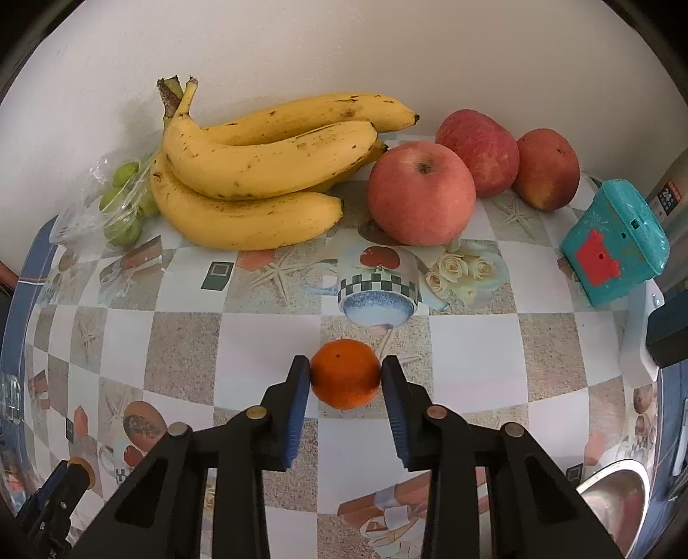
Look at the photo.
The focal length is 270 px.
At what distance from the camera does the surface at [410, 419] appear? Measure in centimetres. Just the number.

6.7

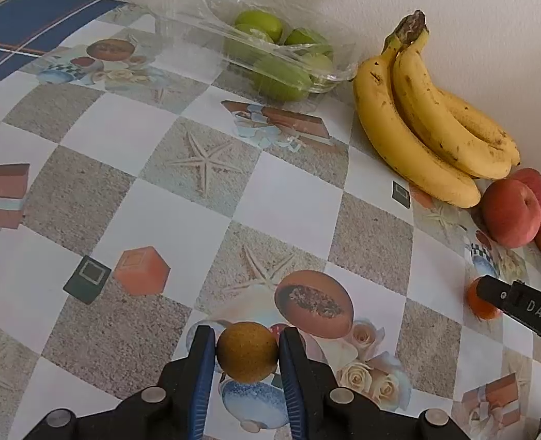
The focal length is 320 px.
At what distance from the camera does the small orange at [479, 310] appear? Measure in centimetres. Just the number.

21.1

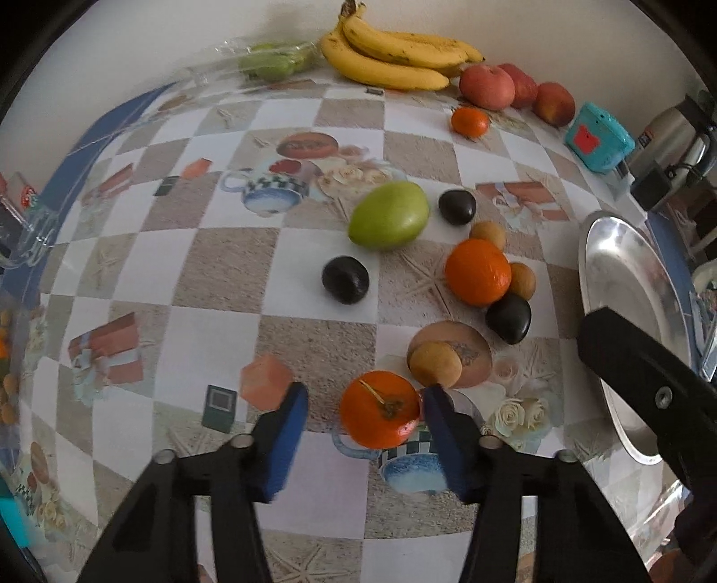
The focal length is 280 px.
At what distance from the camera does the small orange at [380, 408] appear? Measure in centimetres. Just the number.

10.9

